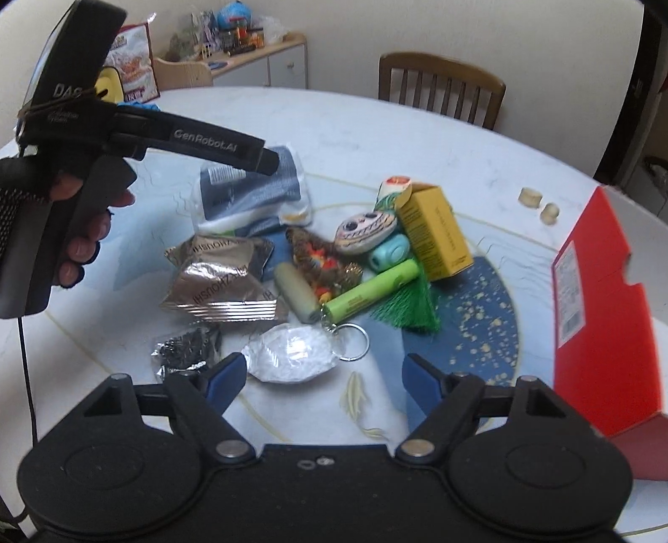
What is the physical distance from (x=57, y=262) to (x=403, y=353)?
245 millimetres

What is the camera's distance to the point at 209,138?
0.498 feet

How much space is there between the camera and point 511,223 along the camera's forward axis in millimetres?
321

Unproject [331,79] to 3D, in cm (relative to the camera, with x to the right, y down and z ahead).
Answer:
(-0.8, -80.4, 114.2)

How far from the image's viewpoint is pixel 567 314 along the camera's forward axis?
0.706 feet

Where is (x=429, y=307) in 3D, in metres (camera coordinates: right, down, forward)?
(0.074, 0.027, 0.234)

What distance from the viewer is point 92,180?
5.28 inches

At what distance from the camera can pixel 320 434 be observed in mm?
180

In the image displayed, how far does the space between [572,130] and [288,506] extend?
1.412 metres

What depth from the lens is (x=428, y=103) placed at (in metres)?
1.037

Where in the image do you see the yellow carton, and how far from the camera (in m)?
(434, 233), 0.234 m

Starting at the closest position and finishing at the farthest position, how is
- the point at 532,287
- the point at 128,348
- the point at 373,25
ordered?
the point at 128,348 < the point at 532,287 < the point at 373,25

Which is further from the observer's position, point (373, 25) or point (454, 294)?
point (373, 25)

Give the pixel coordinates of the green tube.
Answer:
[371, 292]

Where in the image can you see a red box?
(603, 301)

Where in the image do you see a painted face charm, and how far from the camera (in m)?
(365,231), 0.243 m

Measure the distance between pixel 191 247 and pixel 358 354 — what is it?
14.8 cm

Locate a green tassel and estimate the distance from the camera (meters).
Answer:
(411, 309), 0.236 meters

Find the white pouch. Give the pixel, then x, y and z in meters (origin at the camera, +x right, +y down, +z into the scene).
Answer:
(291, 353), at (-0.026, 0.051, 0.189)

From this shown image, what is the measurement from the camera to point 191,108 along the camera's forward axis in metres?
0.549

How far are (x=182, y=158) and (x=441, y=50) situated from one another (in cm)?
102.8

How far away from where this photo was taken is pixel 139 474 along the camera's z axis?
1.57 inches

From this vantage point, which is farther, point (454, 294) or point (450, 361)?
point (454, 294)
